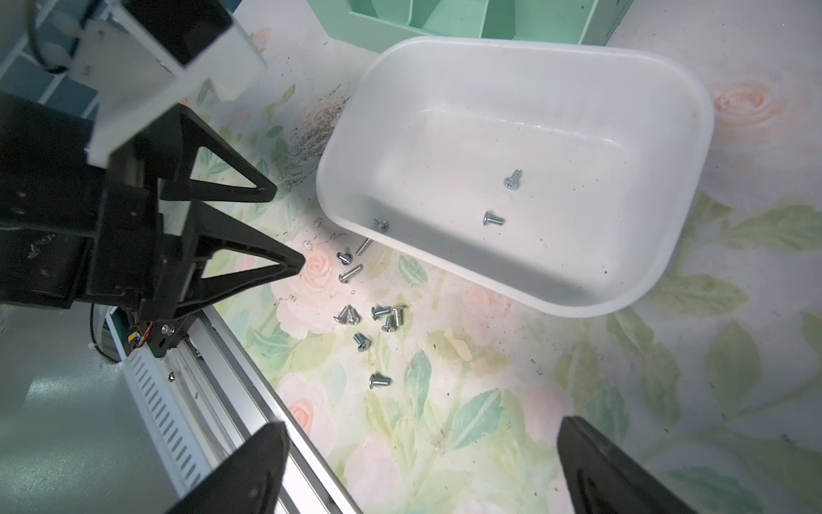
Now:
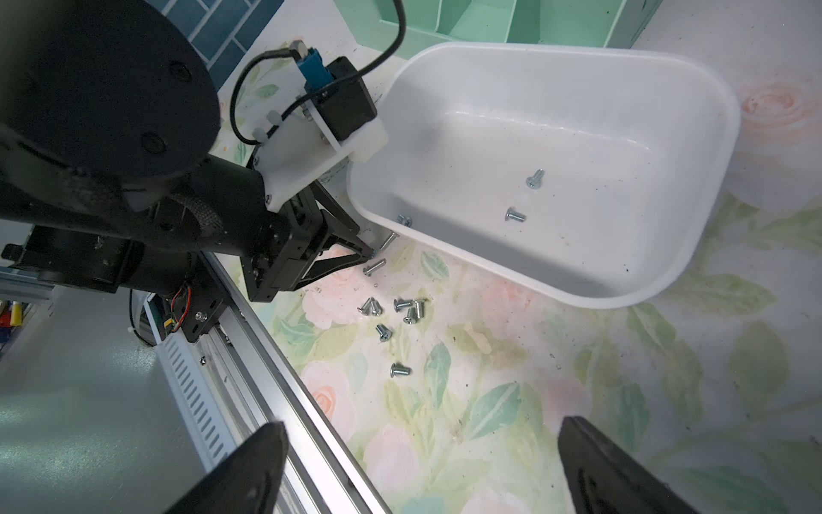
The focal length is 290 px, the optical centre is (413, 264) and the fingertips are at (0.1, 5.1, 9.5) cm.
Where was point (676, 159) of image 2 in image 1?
[652, 158]
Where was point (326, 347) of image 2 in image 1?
[303, 358]
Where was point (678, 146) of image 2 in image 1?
[653, 145]
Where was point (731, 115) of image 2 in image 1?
[705, 114]
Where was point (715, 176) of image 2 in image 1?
[691, 176]
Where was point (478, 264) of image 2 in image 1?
[454, 272]
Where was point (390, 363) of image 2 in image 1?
[369, 373]
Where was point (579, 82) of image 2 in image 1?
[554, 80]
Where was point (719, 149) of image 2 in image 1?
[694, 150]
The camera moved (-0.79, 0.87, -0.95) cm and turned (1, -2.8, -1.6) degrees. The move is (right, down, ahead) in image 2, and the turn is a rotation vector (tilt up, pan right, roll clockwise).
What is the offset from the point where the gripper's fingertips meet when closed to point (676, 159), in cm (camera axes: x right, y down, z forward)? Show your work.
In image 1: (652, 158)
Lens distortion: small
With the camera's turn undone = (652, 158) rotated by (-1, 2.8, 1.6) degrees = (678, 166)
Parallax in y = 166 - 159 = 7 px, too small to triangulate
Depth by eye ≈ 21.4 cm
Right of the camera ≈ 19.5 cm
Down from the camera ≈ -7.3 cm
From the fingertips = (right, down, depth) - fingertips = (19.5, -7.3, 21.4) - (0.1, 5.1, 9.5) = (19.4, -12.4, 11.9) cm
Between the fingers? no
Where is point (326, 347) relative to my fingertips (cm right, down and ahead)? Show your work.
In image 1: (303, 358)
Lens distortion: small
With the camera's turn undone = (303, 358) rotated by (-1, 2.8, 1.6) degrees = (316, 359)
Parallax in y = 359 - 347 = 12 px
Pixels from centre = 359 - 264 = 95 px
Depth = (focal length × move down - pixels from centre × move ahead) / parallax = (290 × 0.87 - 95 × (-0.95)) / 12 = (252.3 - (-90.25)) / 12 = 342.55 / 12 = 28.5 cm
Right of the camera ≈ -8.5 cm
Down from the camera ≈ 7.6 cm
From the fingertips = (right, down, depth) - fingertips = (-8.5, 7.6, 28.5) - (0.1, 5.1, 9.5) = (-8.6, 2.5, 19.0) cm
Between the fingers? no
